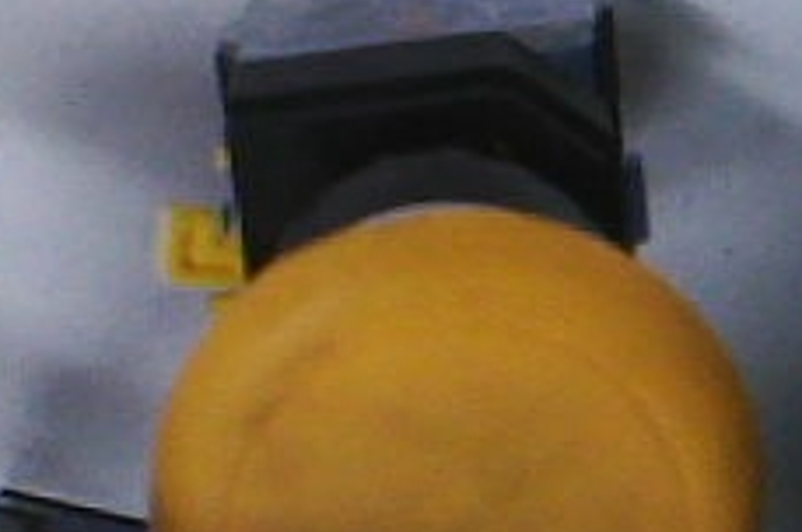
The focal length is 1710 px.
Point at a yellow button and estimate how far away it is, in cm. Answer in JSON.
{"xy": [460, 453], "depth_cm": 10.4}
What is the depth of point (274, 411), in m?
0.103
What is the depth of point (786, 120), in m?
0.180
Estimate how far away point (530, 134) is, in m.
0.143
